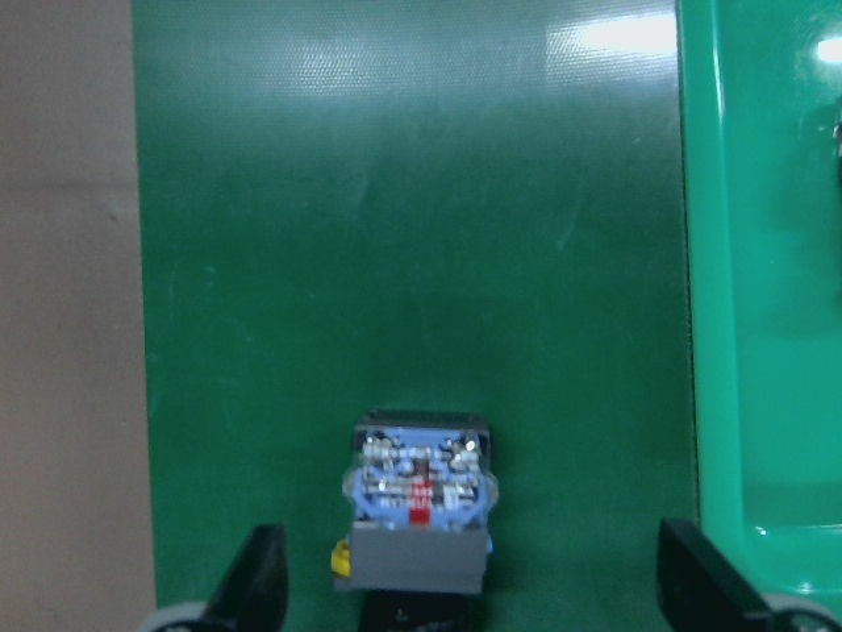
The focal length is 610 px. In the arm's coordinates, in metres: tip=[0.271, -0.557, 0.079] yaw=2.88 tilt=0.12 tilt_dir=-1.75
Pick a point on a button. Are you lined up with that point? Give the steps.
Button: pixel (415, 507)
Where the gripper would land: (470, 540)
Offset right in the image ≈ -0.013 m
Offset up in the image ≈ 0.014 m
Image right, in the arm's axes = (cos(yaw), sin(yaw)) = (cos(2.88), sin(2.88)) = (-0.966, 0.259)
Image up, in the arm's axes = (-sin(yaw), cos(yaw)) = (-0.259, -0.966)
Move = offset right × image right + offset up × image up = -0.013 × (-0.966, 0.259) + 0.014 × (-0.259, -0.966) = (0.009, -0.017) m
Goal = tip + move = (0.271, -0.557) + (0.009, -0.017) = (0.280, -0.574) m
Length of the move = √(0.009² + (-0.017)²) = 0.019 m
Lined up (within 0.02 m)? 0.019 < 0.02, so yes
